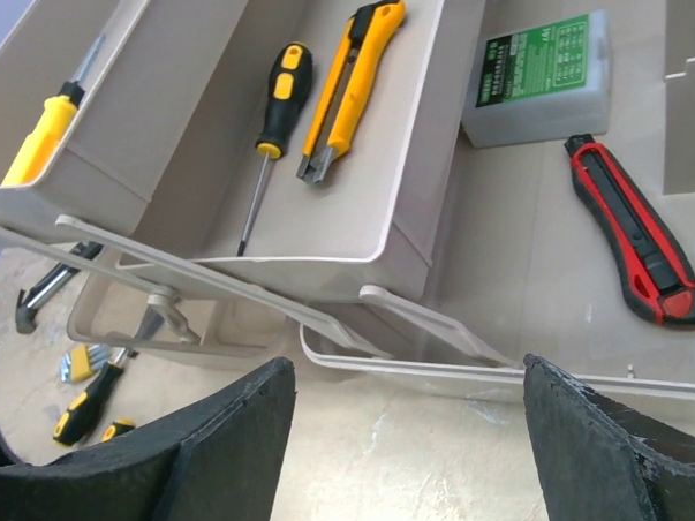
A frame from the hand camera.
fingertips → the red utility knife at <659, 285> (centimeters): 20
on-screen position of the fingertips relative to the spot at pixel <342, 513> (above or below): above
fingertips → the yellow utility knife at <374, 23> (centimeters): 25
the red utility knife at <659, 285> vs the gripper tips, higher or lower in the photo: higher
